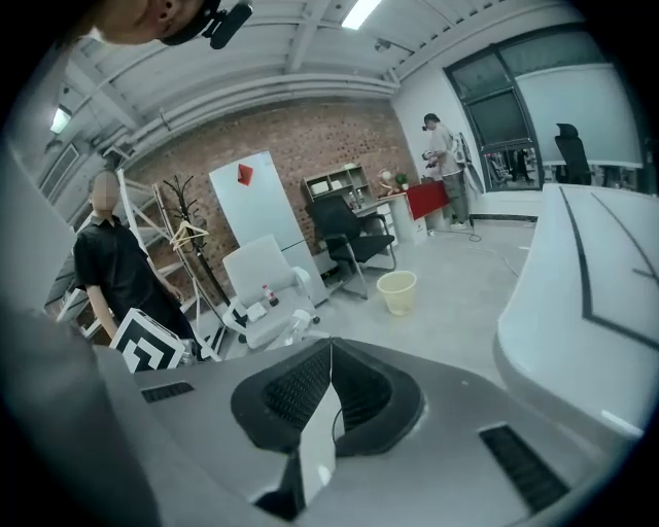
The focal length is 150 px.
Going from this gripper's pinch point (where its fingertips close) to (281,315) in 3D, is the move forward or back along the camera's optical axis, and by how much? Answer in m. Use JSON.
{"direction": "forward", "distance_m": 0.756}

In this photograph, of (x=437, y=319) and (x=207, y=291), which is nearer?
(x=437, y=319)

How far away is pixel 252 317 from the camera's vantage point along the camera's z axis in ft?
2.866

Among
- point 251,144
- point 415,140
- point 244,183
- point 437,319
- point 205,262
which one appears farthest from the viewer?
point 415,140

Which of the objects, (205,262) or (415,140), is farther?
(415,140)

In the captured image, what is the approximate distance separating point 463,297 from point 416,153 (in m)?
2.678

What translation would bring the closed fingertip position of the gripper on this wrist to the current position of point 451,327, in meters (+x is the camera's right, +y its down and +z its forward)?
(0.729, 0.327, 0.646)

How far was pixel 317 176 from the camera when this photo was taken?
5.662 feet

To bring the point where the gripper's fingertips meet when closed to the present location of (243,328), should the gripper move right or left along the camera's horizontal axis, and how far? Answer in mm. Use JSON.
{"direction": "left", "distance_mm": 537}

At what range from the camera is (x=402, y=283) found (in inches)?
43.20

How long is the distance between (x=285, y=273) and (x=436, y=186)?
229.2cm

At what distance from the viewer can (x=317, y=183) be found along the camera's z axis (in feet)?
5.827

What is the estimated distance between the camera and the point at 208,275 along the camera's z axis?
4.093 feet

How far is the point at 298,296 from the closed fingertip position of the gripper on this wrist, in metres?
0.947

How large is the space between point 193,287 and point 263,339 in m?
1.453

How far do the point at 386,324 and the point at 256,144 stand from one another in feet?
7.466

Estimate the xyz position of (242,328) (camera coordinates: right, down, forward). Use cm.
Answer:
(-54.6, 40.4, 85.7)

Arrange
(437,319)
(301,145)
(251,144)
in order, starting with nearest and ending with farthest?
1. (437,319)
2. (251,144)
3. (301,145)

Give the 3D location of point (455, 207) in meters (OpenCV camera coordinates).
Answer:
(1.736, -0.787, 1.747)

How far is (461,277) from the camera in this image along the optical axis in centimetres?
107.0

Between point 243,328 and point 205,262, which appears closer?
point 243,328

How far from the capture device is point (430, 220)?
2.225m

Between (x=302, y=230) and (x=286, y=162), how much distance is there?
2.838 feet

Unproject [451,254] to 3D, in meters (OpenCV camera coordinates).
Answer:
(1.294, -0.100, 1.419)

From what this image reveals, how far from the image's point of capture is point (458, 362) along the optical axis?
56.0cm

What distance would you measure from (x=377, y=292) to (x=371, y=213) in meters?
0.951

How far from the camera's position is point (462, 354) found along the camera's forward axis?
1.916 feet
